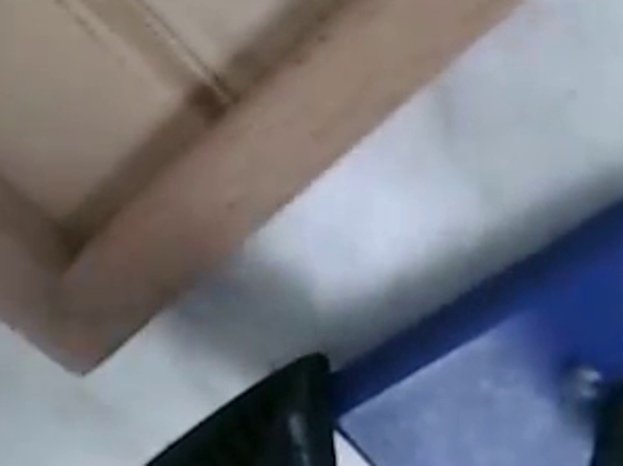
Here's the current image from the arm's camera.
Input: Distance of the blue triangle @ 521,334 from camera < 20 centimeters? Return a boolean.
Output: True
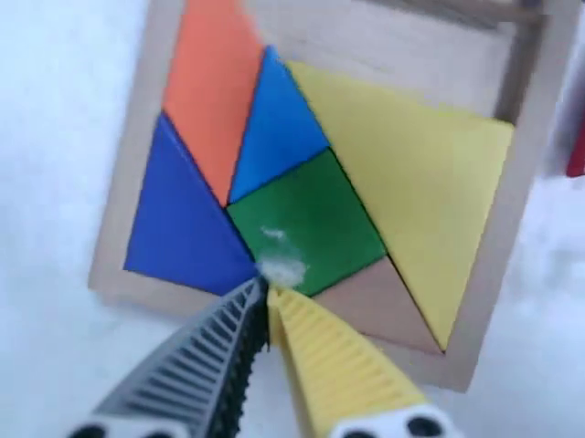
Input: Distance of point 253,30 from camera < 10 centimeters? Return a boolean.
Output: False
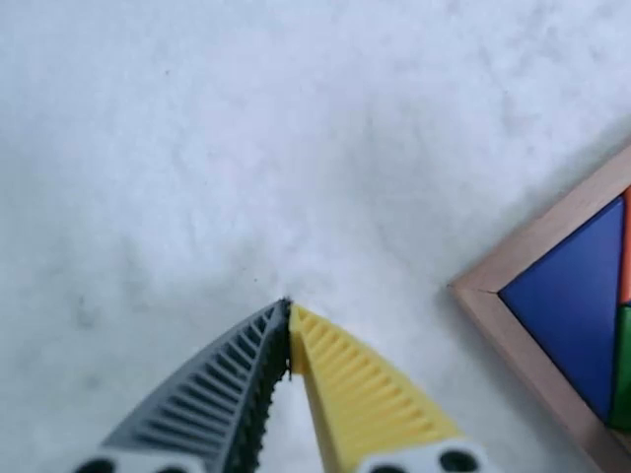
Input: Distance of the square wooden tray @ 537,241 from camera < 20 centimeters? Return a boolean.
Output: True
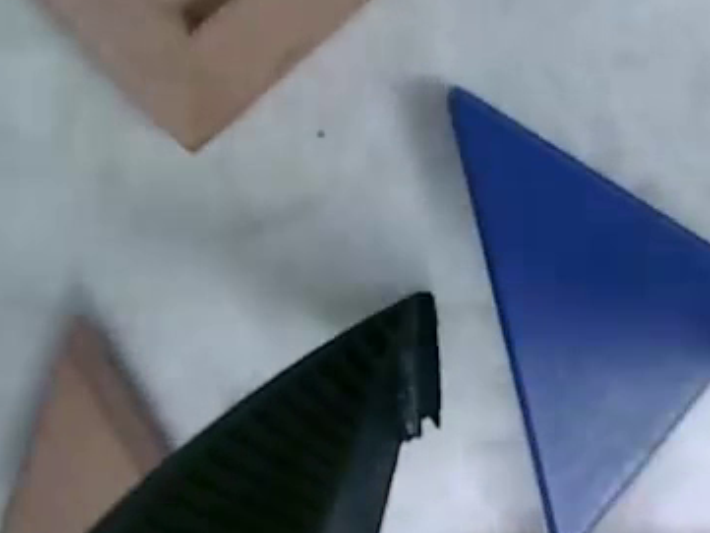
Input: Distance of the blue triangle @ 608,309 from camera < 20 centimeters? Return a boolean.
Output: True
